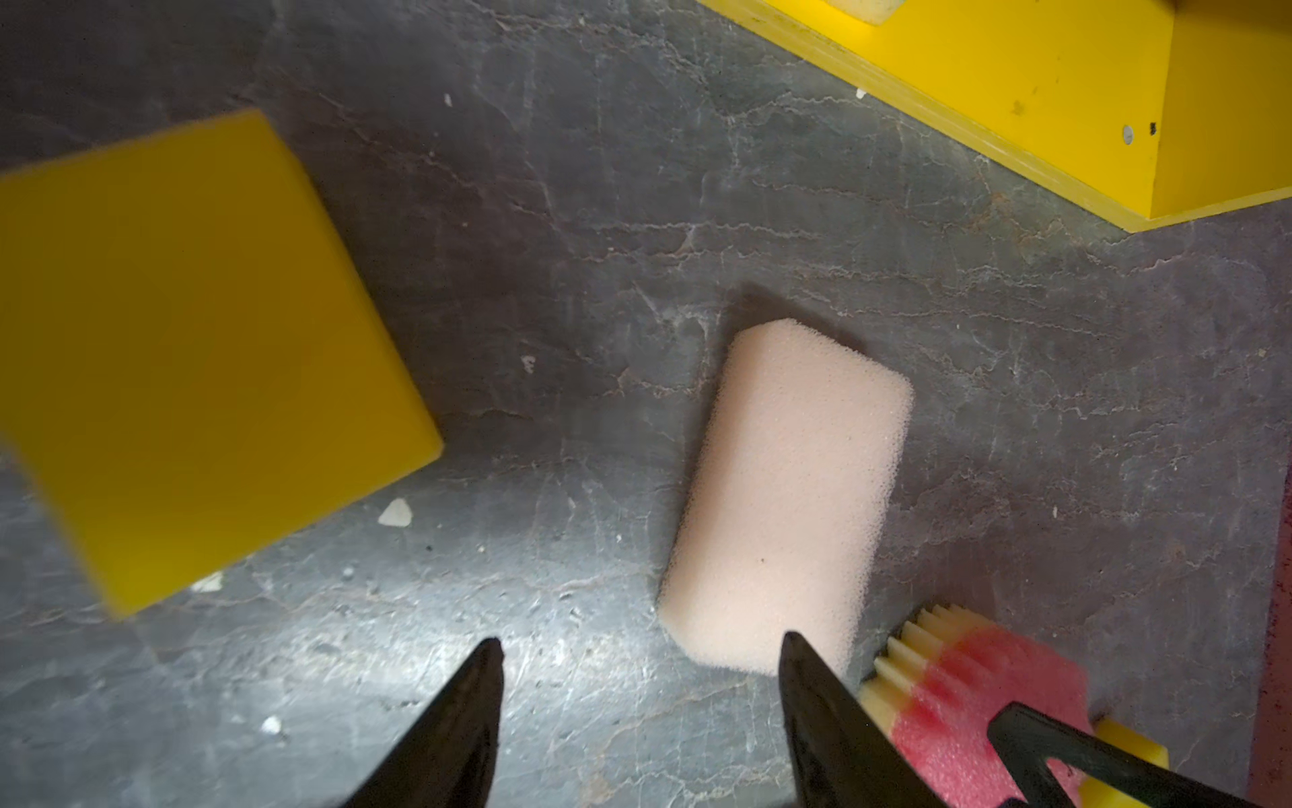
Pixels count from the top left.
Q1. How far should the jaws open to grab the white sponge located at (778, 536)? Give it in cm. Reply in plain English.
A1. The white sponge located at (778, 536) has a width of 7.3 centimetres.

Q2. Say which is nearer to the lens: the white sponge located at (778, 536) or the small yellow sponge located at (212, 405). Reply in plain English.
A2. Between the small yellow sponge located at (212, 405) and the white sponge located at (778, 536), the nearer to the camera turns out to be the small yellow sponge.

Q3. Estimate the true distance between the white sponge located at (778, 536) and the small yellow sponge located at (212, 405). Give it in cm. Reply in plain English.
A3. The straight-line distance between the white sponge located at (778, 536) and the small yellow sponge located at (212, 405) is 15.9 centimetres.

